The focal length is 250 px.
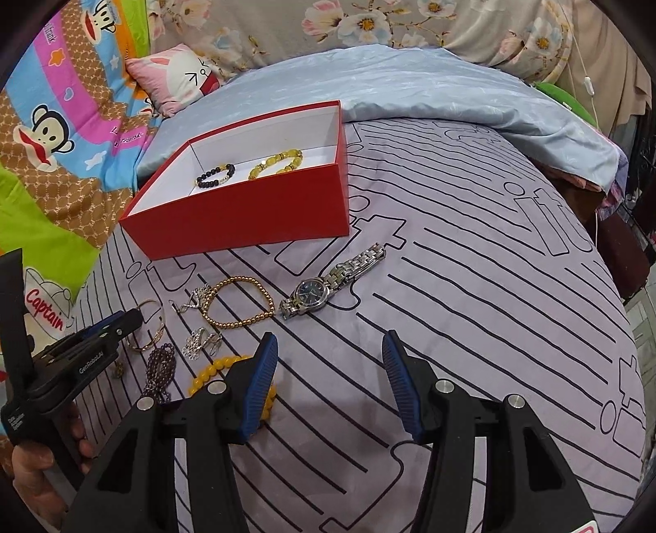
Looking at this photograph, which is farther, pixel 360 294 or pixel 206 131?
pixel 206 131

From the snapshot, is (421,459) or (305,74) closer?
(421,459)

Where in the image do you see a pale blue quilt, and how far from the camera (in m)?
[410,82], 0.401 m

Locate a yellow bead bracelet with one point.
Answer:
(272,160)

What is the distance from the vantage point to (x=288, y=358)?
158 millimetres

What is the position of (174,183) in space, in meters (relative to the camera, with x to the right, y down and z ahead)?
(-0.209, -0.125, 0.281)

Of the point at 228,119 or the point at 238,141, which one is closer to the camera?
the point at 238,141

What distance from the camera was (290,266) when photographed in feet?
0.657

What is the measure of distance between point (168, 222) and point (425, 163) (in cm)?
27.5

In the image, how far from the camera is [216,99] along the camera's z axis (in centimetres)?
61.2

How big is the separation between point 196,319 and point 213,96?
895 mm

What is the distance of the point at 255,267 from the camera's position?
0.206m

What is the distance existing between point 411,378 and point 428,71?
77.5 centimetres

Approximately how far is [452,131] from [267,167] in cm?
27.6

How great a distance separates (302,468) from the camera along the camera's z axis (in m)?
0.114

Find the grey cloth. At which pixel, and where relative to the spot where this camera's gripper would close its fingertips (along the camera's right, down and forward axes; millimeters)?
(471, 308), offset (95, -15, 23)

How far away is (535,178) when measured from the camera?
0.724 ft

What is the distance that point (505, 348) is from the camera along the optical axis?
131mm

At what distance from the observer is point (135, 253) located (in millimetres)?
260

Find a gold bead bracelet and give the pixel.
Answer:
(240, 301)

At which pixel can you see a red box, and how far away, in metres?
(245, 213), 0.188 metres

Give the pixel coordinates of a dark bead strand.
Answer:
(160, 371)

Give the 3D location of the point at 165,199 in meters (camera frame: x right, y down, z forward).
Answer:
(-0.209, -0.097, 0.265)
